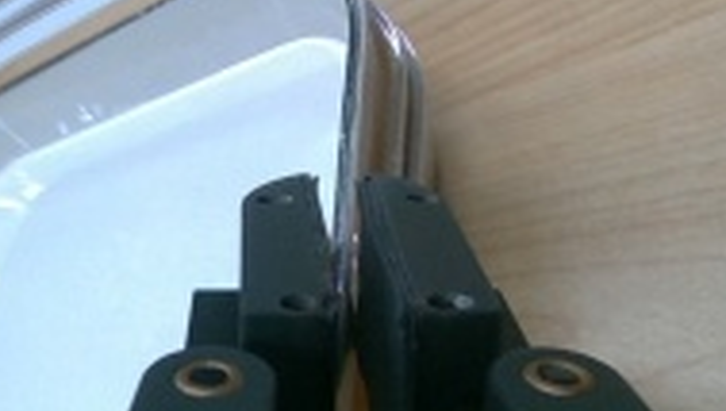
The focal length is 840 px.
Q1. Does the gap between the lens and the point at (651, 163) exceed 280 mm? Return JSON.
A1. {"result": false}

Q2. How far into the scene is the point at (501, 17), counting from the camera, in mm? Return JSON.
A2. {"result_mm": 163}

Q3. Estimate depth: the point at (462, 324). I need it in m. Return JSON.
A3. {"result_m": 0.074}

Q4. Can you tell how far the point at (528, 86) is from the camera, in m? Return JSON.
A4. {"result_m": 0.152}

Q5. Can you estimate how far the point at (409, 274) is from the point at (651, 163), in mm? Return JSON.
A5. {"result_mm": 67}

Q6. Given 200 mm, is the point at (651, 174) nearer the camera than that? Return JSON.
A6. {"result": true}

